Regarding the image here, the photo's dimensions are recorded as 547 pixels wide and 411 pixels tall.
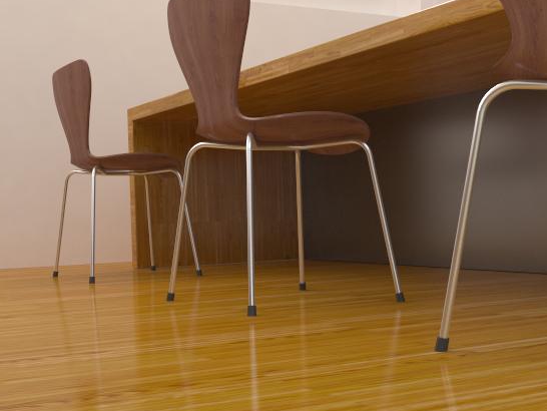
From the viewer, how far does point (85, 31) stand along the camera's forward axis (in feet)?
12.7

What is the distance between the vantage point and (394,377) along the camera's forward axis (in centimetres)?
104

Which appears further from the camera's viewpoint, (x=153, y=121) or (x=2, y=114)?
(x=2, y=114)

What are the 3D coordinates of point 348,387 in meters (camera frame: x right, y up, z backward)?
(0.08, -0.20, -0.99)

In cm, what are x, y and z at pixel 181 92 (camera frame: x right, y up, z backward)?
(-30, 37, -294)

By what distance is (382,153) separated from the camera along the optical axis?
3.20 metres

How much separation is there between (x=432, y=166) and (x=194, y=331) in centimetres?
162

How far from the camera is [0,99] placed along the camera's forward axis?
3.69 metres

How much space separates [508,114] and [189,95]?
3.28ft

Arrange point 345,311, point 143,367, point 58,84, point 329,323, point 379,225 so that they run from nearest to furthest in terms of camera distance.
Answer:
1. point 143,367
2. point 329,323
3. point 345,311
4. point 58,84
5. point 379,225

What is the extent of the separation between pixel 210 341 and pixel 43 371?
0.30 meters

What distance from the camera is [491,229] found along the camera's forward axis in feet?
8.90

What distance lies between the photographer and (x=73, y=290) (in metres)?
2.46

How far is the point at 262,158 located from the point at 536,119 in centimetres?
134

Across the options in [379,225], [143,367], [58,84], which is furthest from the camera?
[379,225]

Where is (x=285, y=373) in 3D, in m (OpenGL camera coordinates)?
(0.01, -0.21, -1.09)

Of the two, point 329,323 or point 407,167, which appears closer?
point 329,323

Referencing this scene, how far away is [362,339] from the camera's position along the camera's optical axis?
1.36 m

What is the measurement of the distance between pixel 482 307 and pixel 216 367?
766 millimetres

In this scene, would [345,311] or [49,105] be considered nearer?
[345,311]

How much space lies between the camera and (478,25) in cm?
178

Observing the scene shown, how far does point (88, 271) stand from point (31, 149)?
0.71 m

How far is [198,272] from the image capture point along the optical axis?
2878 millimetres
